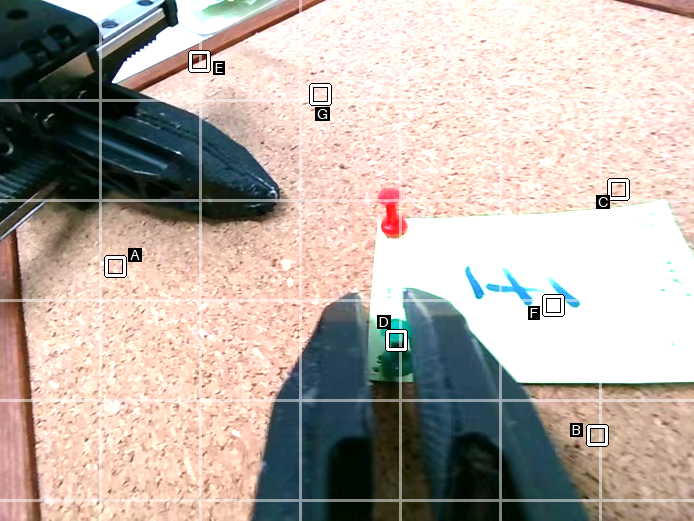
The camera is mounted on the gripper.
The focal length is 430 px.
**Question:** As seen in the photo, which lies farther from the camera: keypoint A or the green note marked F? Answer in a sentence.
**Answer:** It would be keypoint A.

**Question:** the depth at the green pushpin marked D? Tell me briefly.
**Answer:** Roughly 94mm.

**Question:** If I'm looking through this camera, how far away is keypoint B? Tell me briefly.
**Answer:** Depth: 84mm.

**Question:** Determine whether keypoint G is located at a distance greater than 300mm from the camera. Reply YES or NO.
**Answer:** NO

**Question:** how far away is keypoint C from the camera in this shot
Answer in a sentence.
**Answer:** It's about 120mm away.

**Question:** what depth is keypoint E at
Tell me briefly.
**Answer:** 238mm or so.

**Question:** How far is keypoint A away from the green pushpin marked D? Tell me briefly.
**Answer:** Somewhere around 104mm.

